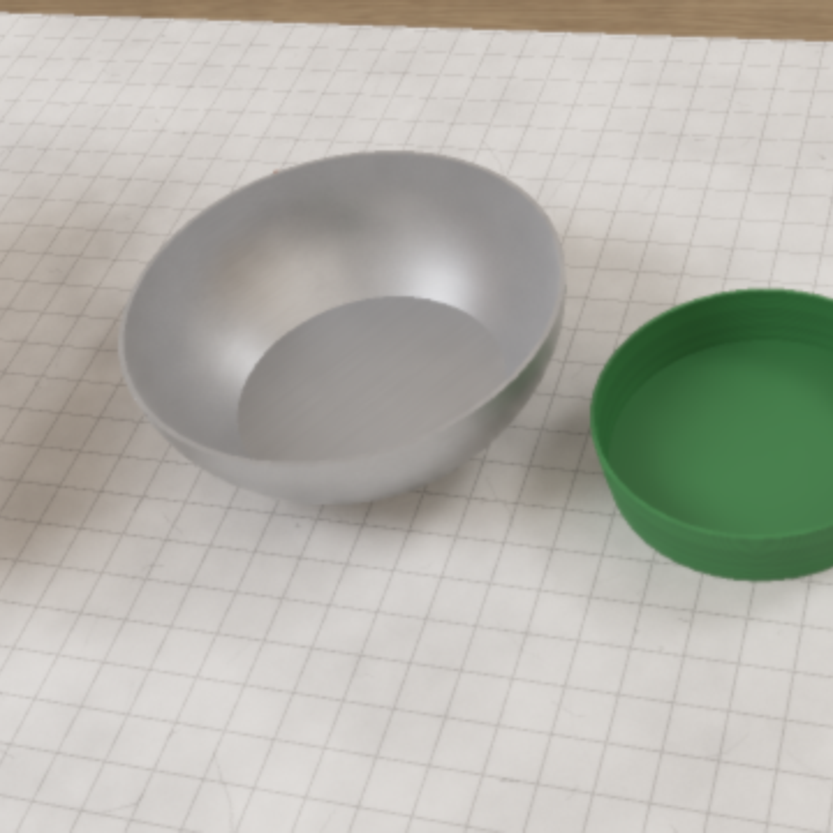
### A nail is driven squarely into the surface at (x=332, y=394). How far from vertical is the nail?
About 0 degrees

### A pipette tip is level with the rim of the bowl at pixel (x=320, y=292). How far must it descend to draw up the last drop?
About 2 inches

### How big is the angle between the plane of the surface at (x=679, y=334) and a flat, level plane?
About 83 degrees

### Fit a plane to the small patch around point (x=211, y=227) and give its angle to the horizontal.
About 81 degrees

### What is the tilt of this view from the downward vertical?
About 44 degrees

